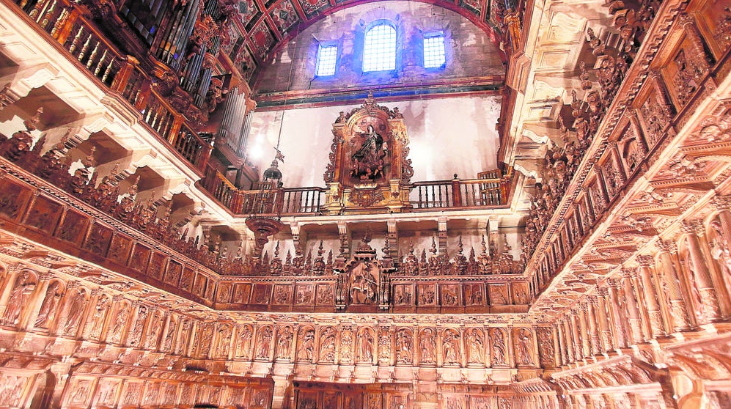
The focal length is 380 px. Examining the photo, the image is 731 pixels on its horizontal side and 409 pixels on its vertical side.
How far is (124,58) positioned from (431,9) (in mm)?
13199

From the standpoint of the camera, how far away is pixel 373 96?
1489cm

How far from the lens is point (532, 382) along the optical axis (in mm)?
7882

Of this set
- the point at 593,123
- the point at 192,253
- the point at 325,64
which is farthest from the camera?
the point at 325,64

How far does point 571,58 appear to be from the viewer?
5882 mm

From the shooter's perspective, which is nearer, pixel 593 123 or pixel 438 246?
pixel 593 123

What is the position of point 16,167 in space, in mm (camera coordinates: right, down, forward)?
(-4822, -502, 5549)

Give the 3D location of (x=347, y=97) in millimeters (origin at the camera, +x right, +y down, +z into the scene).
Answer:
(-669, -4296, 15654)

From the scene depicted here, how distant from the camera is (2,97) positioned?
228 inches

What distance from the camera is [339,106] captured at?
1562cm

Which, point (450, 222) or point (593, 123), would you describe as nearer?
point (593, 123)

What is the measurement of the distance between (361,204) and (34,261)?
741cm

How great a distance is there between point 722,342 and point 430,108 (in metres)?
12.9

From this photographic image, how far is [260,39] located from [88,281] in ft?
42.7

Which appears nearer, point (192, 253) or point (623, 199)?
point (623, 199)

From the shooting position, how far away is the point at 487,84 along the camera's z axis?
14.6 meters

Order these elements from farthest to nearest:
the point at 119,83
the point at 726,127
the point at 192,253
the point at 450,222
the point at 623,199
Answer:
the point at 450,222 > the point at 192,253 > the point at 119,83 > the point at 623,199 > the point at 726,127

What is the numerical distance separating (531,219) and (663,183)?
4.66 metres

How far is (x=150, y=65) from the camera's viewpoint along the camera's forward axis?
30.3ft

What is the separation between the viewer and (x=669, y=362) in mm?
3889

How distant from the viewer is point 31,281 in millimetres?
6483

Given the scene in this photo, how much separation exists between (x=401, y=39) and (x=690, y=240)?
1537 cm

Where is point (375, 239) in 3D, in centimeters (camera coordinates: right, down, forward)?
(36, 112, 1211)
